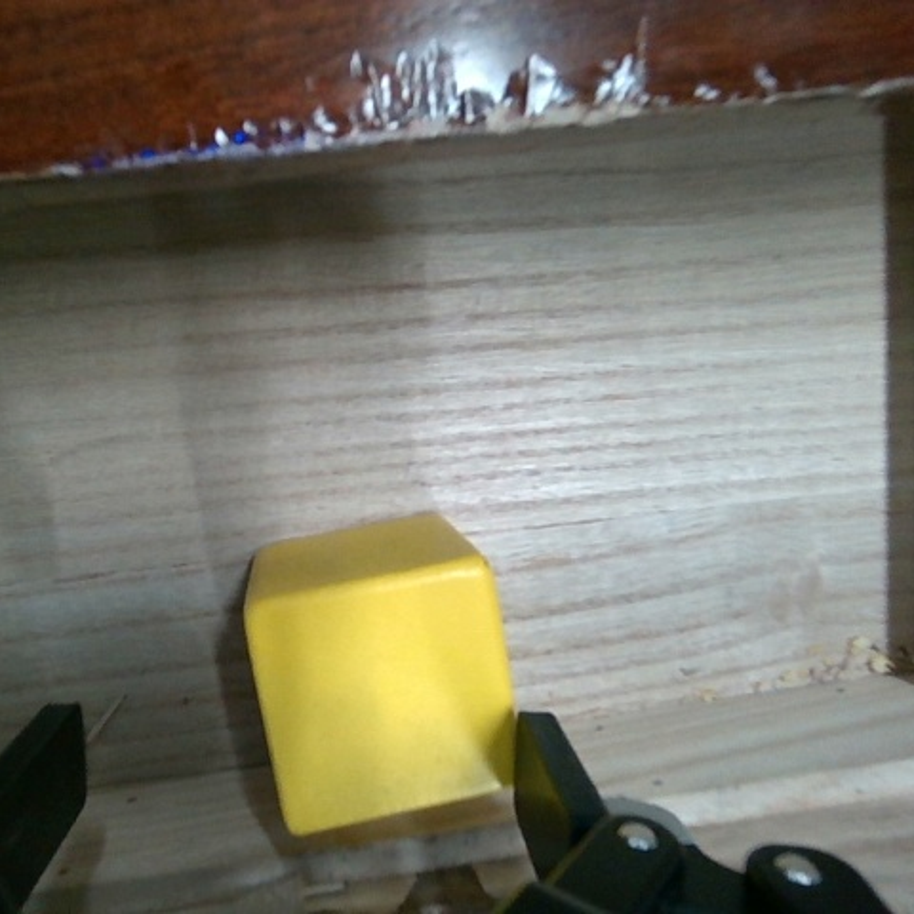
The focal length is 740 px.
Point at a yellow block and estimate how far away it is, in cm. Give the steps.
Pixel: (374, 623)
Edge pixels: (260, 695), (504, 644)
Span in pixels = √((504 − 260)² + (695 − 644)²) = 249 px
Actual span ≈ 4.9 cm
Distance from the camera = focal length × actual span ÷ span in pixels = 740 × 4.9 ÷ 249 = 14.6 cm
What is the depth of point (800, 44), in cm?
9.7
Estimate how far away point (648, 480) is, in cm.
19.4
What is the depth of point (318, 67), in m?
0.092
